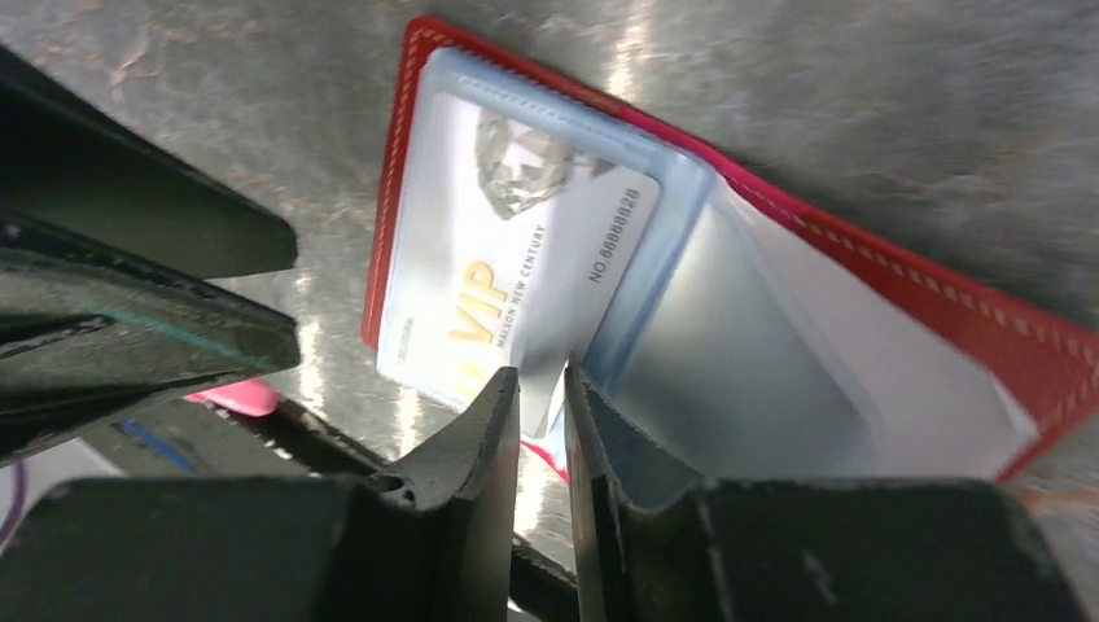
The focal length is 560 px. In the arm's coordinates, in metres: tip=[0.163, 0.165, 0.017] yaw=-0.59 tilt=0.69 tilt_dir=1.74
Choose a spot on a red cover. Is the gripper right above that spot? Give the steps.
Red cover: pixel (1024, 342)
Going straight down, the gripper lands at: (545, 374)
Error right in the picture ≈ 0.096 m
Error up in the picture ≈ 0.031 m
Picture right, in the arm's axes = (cos(yaw), sin(yaw)) = (cos(-0.59), sin(-0.59)) = (0.831, -0.556)
Picture up, in the arm's axes = (-sin(yaw), cos(yaw)) = (0.556, 0.831)
Move = error right · picture right + error up · picture up = 0.096 · (0.831, -0.556) + 0.031 · (0.556, 0.831) = (0.097, -0.028) m
Goal = tip + move = (0.163, 0.165) + (0.097, -0.028) = (0.260, 0.137) m
Length of the move = √(0.097² + (-0.028)²) = 0.101 m
Lined up (within 0.02 m)? 0.101 ≥ 0.02, so no
